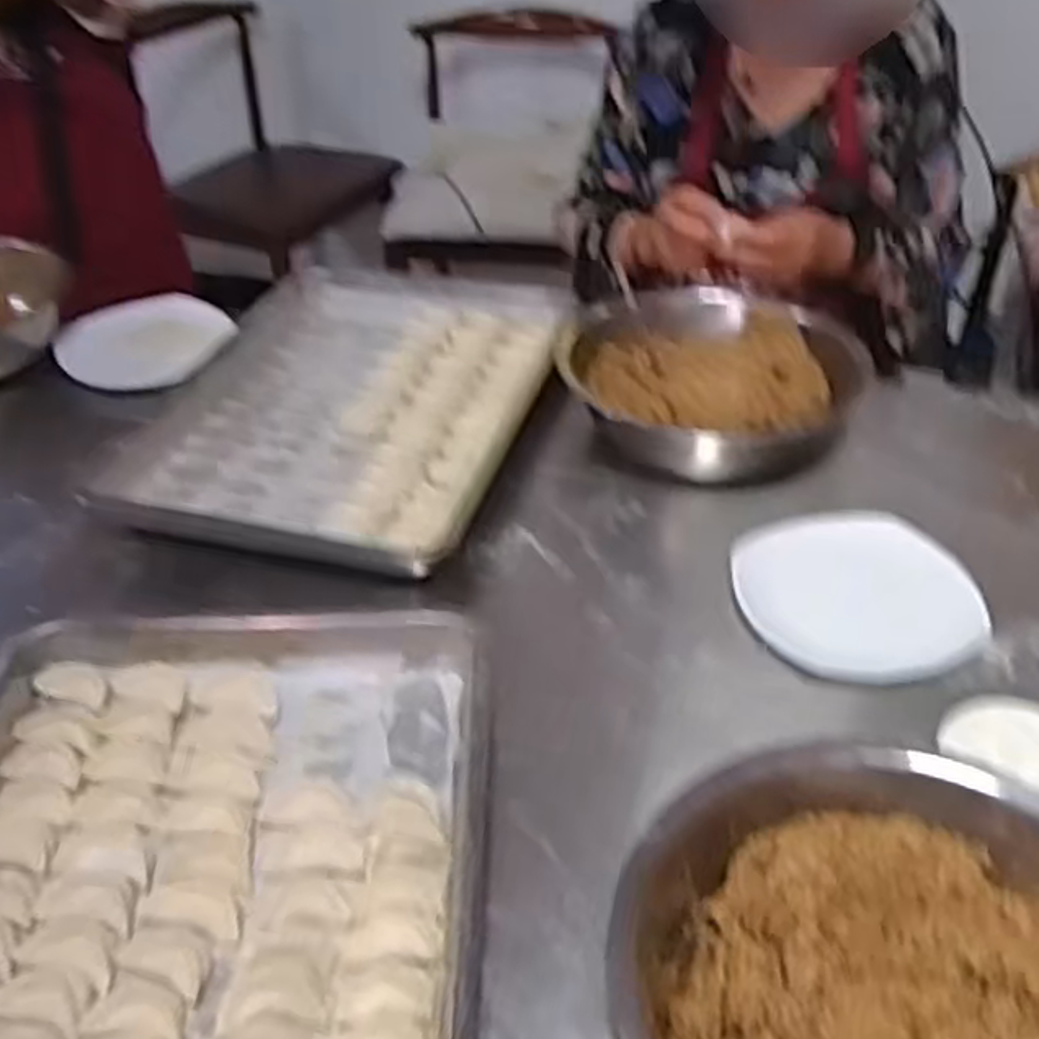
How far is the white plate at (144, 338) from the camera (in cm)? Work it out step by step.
Endpoints: (58, 367), (235, 323)
Real size ≈ 20.1 cm
Apparent size = √((235 − 58)² + (367 − 323)²) = 182 px
Focal length ≈ 1050 px
Distance = focal length × real size / apparent size = 1050 × 20.1 / 182 = 116.0 cm
